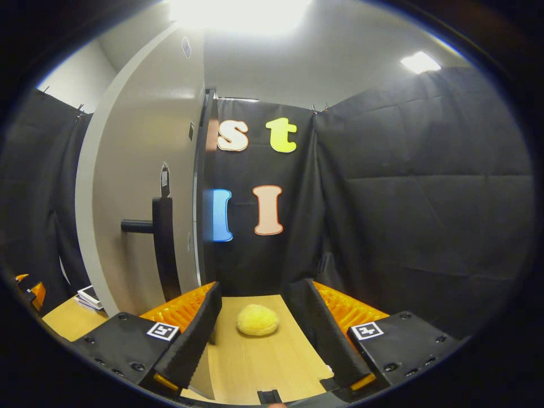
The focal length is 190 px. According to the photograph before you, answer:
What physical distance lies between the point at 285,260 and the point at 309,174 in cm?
61.2

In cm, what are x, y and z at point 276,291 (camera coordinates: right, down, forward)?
(3.2, 62.2, 101.2)

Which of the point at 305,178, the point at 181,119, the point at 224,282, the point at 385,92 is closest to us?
the point at 181,119

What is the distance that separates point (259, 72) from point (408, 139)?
4.108 feet

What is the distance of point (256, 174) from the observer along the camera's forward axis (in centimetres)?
101.5

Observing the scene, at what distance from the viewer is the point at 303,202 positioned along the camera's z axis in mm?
1074

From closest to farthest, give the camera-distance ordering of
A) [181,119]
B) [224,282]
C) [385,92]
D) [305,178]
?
[181,119]
[385,92]
[224,282]
[305,178]

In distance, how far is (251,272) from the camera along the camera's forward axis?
0.972 meters

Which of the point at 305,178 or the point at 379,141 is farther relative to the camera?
the point at 305,178

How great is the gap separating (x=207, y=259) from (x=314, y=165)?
908mm

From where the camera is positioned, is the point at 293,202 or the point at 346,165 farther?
the point at 293,202

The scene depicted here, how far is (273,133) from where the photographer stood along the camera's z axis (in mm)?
1064

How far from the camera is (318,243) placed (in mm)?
1027

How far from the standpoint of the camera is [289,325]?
588mm

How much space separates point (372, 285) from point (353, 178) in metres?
0.585

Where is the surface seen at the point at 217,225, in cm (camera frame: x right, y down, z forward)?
(-28.0, 12.5, 90.0)

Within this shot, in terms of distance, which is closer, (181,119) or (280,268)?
(181,119)

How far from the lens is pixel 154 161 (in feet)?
0.593

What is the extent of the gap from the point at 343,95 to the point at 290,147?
90.3 cm

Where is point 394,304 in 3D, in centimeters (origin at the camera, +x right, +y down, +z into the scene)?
(52.5, 47.2, 51.5)

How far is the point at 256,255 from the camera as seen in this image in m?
0.988

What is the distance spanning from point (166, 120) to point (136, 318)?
258 millimetres

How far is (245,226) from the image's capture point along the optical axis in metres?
0.978
